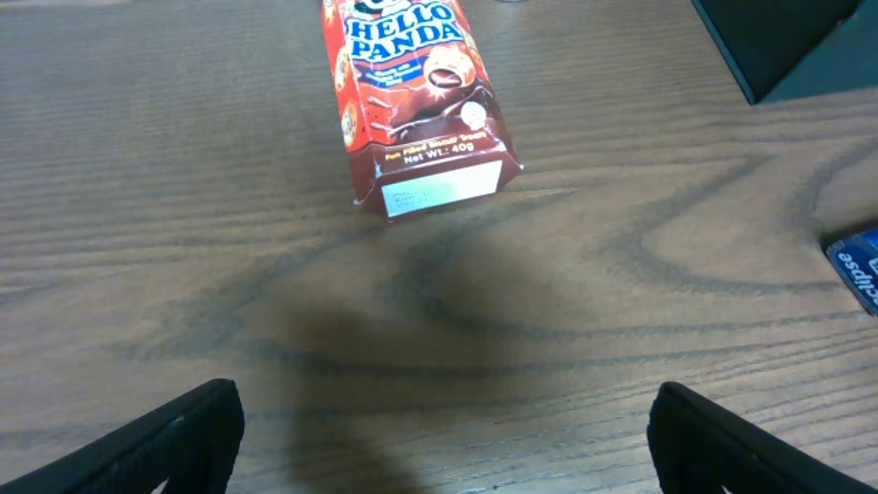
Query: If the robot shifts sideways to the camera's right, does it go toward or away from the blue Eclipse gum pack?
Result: Toward.
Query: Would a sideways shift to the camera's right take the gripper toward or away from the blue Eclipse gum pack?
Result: Toward.
